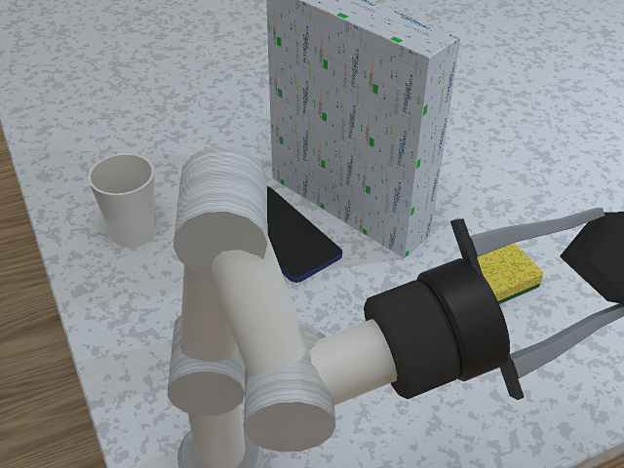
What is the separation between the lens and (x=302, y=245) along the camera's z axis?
97.3cm

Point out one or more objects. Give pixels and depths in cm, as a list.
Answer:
- box (361, 112): 88.5 cm

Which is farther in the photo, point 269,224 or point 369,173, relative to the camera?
point 269,224

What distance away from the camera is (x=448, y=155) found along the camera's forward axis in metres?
1.112

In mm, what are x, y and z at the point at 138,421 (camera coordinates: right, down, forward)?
(-171, 186, 804)

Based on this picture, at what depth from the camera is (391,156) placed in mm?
888

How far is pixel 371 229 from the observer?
98.2cm

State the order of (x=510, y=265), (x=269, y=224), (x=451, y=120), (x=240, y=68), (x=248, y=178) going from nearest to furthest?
1. (x=248, y=178)
2. (x=510, y=265)
3. (x=269, y=224)
4. (x=451, y=120)
5. (x=240, y=68)

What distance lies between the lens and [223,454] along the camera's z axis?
2.316ft

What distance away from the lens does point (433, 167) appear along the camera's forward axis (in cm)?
90.6

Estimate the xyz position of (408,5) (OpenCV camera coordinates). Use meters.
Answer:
(0.167, -0.397, 1.411)

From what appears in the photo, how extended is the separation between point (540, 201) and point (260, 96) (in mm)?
438

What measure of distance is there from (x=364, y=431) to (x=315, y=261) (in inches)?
9.00

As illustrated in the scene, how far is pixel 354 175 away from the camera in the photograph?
0.950 metres

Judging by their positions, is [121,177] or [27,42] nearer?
[121,177]

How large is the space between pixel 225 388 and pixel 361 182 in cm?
39.3

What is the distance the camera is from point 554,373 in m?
0.850

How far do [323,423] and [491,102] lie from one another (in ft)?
2.594
